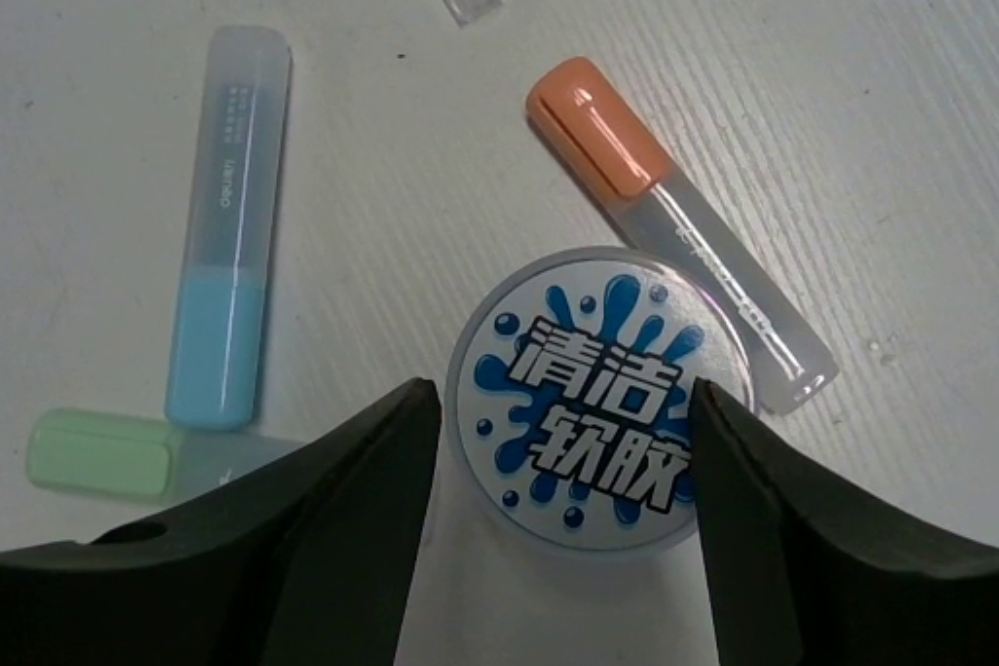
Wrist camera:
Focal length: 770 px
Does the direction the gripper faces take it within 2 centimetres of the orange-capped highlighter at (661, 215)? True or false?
false

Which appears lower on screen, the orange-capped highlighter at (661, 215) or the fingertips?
the fingertips

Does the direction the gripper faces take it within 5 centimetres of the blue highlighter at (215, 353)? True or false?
false

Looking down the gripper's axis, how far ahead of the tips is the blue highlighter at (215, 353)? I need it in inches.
1.7

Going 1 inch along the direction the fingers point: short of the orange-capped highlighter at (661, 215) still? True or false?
true

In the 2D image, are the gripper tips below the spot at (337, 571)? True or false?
false

